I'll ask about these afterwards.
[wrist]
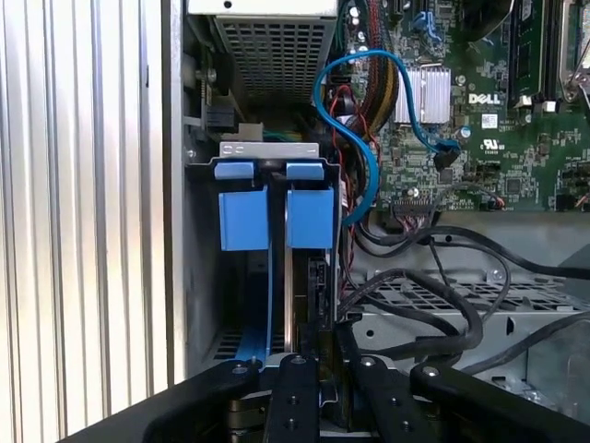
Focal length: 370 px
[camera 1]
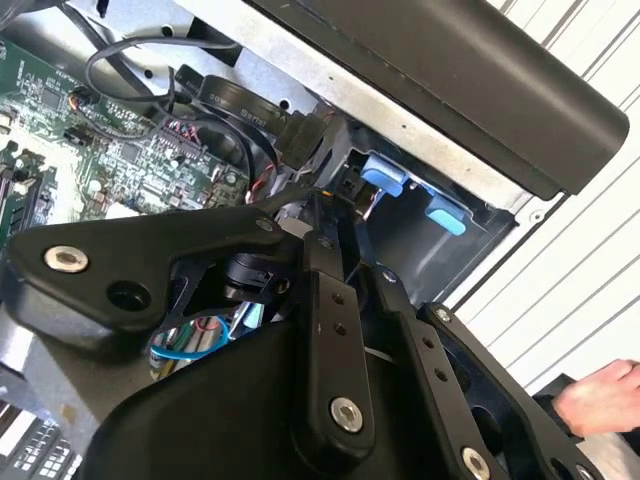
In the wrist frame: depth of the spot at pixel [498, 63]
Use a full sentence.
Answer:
In camera coordinates, the spot at pixel [498, 63] has a depth of 295 mm.
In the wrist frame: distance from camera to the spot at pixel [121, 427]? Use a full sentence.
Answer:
The estimated depth of the spot at pixel [121, 427] from the camera is 78 mm.
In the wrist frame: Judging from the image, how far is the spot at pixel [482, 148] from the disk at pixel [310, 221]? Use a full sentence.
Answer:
Going straight from the spot at pixel [482, 148] to the disk at pixel [310, 221] covers 211 mm.
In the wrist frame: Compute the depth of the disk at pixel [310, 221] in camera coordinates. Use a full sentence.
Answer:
The disk at pixel [310, 221] sits 164 mm from the camera.
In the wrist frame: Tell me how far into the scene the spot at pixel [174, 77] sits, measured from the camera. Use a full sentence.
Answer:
Along the camera's viewing axis, the spot at pixel [174, 77] is 146 mm out.
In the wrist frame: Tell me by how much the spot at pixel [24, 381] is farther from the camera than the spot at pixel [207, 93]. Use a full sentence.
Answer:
Taking the spot at pixel [207, 93] as the reference, the spot at pixel [24, 381] is farther away by 139 mm.
